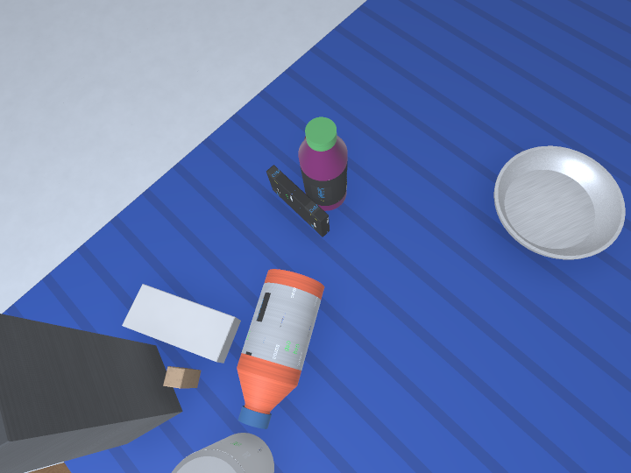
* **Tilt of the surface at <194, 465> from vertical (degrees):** 89
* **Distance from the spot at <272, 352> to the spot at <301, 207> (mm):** 163
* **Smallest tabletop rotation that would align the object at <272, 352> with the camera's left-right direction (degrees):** 74
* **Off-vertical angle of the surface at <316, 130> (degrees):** 90
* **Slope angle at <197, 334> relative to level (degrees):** 0
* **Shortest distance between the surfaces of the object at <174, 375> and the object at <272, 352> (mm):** 48
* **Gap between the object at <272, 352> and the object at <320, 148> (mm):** 98
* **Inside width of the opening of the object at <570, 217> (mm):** 132
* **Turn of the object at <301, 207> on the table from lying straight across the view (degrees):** 46
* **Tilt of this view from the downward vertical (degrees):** 20
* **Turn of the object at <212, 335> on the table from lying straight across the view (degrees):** 19
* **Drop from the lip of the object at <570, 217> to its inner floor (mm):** 23
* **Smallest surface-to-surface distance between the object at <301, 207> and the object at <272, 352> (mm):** 64
